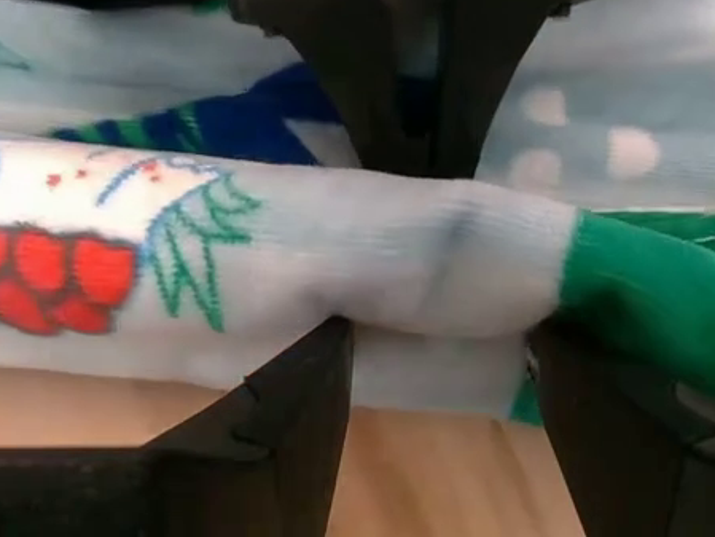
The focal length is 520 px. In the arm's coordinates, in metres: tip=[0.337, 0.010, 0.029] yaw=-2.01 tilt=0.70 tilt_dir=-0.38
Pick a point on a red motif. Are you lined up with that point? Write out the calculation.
Red motif: at (40, 281)
Spot straight below the gripper: (449, 340)
Gap right in the picture ~ -0.082 m
Gap up in the picture ~ 0.010 m
Picture right, in the arm's axes = (cos(yaw), sin(yaw)) = (cos(-2.01), sin(-2.01)) = (-0.425, -0.905)
Picture up, in the arm's axes = (-sin(yaw), cos(yaw)) = (0.905, -0.425)
Move = gap right * picture right + gap up * picture up = -0.082 * (-0.425, -0.905) + 0.010 * (0.905, -0.425) = (0.044, 0.070) m
New position = tip + move = (0.337, 0.010) + (0.044, 0.070) = (0.381, 0.080) m
Length of the move = sqrt(0.044**2 + 0.070**2) = 0.083 m
Lined up (within 0.02 m)? 0.083 >= 0.02, so no
